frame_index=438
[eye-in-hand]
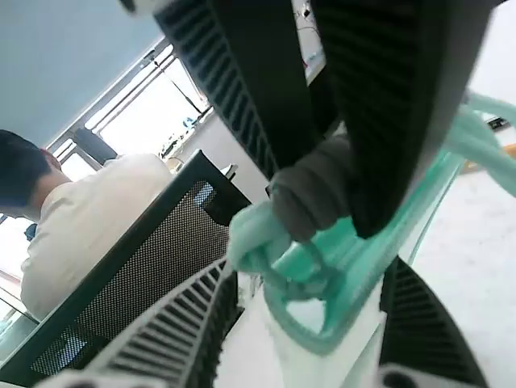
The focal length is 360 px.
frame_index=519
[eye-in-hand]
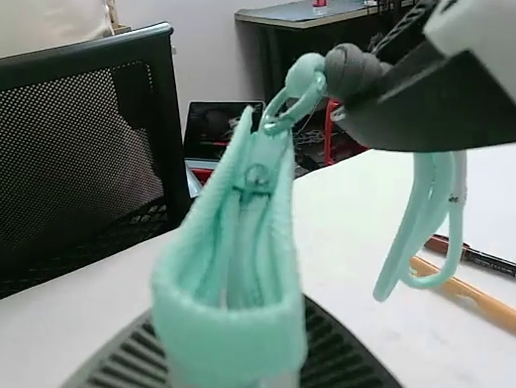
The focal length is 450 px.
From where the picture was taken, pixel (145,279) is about 1.3 ft away.
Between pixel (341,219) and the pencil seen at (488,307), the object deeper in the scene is pixel (341,219).
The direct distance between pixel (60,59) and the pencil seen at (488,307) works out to 1.6 ft.
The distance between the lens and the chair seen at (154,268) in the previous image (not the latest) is 2.0 ft.
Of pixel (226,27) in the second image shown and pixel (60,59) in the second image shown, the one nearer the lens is pixel (60,59) in the second image shown.
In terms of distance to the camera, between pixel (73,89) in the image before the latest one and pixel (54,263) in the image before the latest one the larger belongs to pixel (73,89) in the image before the latest one.
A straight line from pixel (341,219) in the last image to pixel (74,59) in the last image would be 1.2 ft long.
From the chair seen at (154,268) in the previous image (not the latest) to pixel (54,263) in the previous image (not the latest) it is 1.0 ft.
